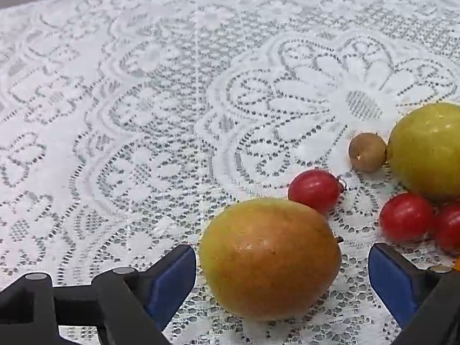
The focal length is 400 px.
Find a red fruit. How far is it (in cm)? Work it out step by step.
Position in the image: (407, 218)
Opposite edges: (401, 194), (412, 240)
Span in the image = √((412 − 401)² + (240 − 194)²) = 47 px
Physical span ≈ 2.8 cm
Distance from the camera = focal length × physical span ÷ span in the image = 400 × 2.8 ÷ 47 = 23.8 cm
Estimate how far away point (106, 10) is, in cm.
43.7
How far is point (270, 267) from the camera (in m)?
0.169
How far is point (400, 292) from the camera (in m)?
0.110
